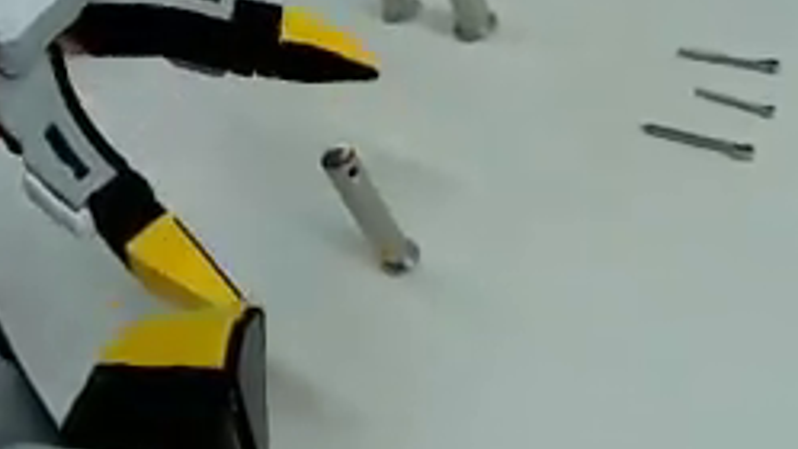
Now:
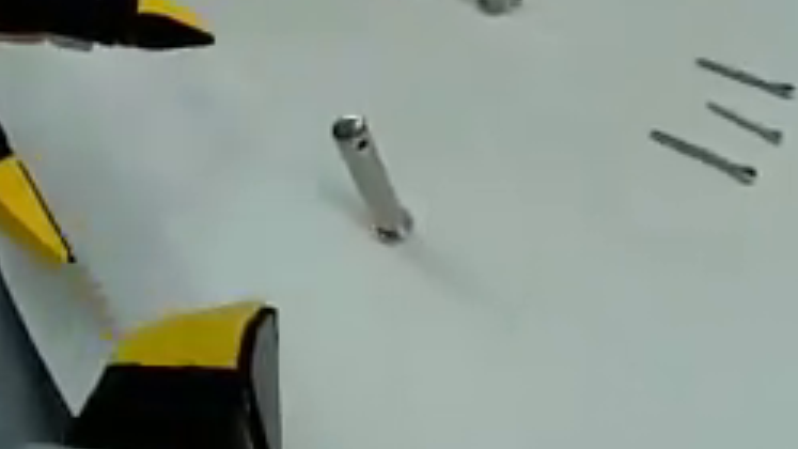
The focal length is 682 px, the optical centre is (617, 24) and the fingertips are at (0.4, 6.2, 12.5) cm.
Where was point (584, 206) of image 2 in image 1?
[583, 209]
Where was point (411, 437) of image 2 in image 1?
out of view
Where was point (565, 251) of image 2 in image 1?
[569, 255]
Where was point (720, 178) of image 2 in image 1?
[715, 159]
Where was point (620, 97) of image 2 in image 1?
[607, 99]
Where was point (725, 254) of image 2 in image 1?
[724, 235]
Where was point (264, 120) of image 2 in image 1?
[257, 167]
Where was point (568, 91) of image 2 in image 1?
[554, 102]
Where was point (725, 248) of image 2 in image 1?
[723, 229]
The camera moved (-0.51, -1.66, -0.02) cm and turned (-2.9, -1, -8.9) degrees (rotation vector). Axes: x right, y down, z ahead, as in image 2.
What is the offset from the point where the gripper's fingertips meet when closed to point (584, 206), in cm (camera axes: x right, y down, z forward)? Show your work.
Match in image 1: (583, 209)
Lens distortion: small
Corrected for the turn = (583, 209) rotated by (2.9, 1, 8.9) degrees = (570, 166)
Shift in y = 166 - 206 = -40 px
Pixels from centre = 166 - 24 = 142 px
Depth = (focal length × move down - pixels from centre × move ahead) / shift = (682 × (-1.66) - 142 × (-0.02)) / (-40) = (-1132.12 - (-2.84)) / (-40) = -1129.28 / (-40) = 28.2 cm
Right of the camera ≈ -1.4 cm
Down from the camera ≈ 7.8 cm
Offset = (right, down, depth) - fingertips = (-1.4, 7.8, 28.2) - (0.4, 6.2, 12.5) = (-1.8, 1.6, 15.7) cm
Between the fingers? no
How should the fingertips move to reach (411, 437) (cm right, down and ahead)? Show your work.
Match in image 1: out of view, so can't triangulate
Depth ≈ 19.6 cm
Right of the camera ≈ -7.1 cm
Down from the camera ≈ 14.3 cm
Offset = (right, down, depth) - fingertips = (-7.1, 14.3, 19.6) - (0.4, 6.2, 12.5) = (-7.5, 8.1, 7.1) cm
Between the fingers? no
